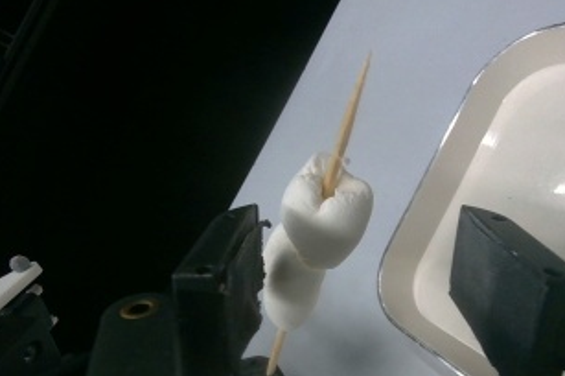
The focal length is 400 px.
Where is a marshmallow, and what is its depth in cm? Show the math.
Position in the image: (324, 223)
Opposite edges: (297, 249), (350, 176)
Span in pixels = √((350 − 297)² + (249 − 176)²) = 90 px
Real span ≈ 2.5 cm
Distance = focal length × real span / span in pixels = 400 × 2.5 / 90 = 11.1 cm
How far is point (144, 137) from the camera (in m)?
0.98
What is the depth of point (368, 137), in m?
0.29
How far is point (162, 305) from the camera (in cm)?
6.9
